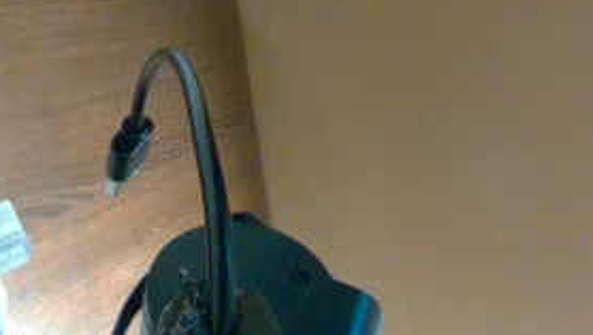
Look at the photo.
Query: Camera-to-pixel <56, 220> range in millimeters? No need to be exact. Reply in plain English.
Result: Estimated at 599mm.
Query: what is distance of pixel <376, 199> to the camera
Answer in millimeters. No need to be exact. Reply in plain English.
Result: Maybe 931mm.
Query: checking depth order, pixel <250, 88> or pixel <90, 48> nearer the camera? Reply in plain English.
Result: Closer: pixel <90, 48>
Query: I need to know which is nearer the camera, pixel <314, 331> or pixel <372, 5>. Reply in plain English.
Result: The closer one is pixel <314, 331>.
Query: the depth at pixel <417, 210> in millimeters? No need to be exact. Reply in plain English.
Result: Roughly 914mm from the viewpoint.
Query: Can you estimate how far pixel <376, 199> is from pixel <250, 88> in millimeters? No need to be exact. Reply in plain English.
Result: 228mm
